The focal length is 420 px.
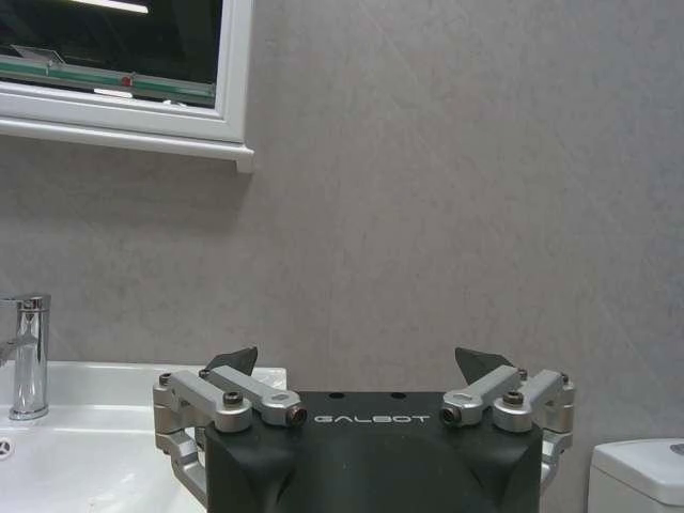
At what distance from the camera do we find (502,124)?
886mm

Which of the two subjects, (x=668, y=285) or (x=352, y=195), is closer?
(x=352, y=195)

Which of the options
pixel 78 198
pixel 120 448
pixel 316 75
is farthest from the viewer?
pixel 316 75

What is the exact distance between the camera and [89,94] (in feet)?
2.078

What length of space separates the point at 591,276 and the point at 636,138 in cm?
34.2

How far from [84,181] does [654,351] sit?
124.2 centimetres

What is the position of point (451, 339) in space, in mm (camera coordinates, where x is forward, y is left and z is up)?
(853, -237, -164)

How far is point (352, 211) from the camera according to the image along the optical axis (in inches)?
32.29

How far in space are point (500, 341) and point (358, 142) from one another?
0.507 metres

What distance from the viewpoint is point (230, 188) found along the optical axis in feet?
2.548

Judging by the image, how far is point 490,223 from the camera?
0.875 m

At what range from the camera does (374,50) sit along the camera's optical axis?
0.835 metres

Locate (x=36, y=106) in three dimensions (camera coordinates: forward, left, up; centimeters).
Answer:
(61.2, 44.3, 22.7)

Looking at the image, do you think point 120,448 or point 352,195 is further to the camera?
point 352,195

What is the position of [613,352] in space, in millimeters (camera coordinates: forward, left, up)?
(925, -624, -208)

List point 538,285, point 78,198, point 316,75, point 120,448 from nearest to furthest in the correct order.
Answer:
1. point 120,448
2. point 78,198
3. point 316,75
4. point 538,285

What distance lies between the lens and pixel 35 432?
60.4 centimetres

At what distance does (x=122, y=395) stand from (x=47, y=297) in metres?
0.203

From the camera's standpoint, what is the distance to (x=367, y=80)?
0.831 m

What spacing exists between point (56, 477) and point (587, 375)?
100.6 centimetres

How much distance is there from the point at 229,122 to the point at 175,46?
164 mm

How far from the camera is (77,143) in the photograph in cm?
72.8

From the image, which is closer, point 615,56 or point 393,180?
point 393,180
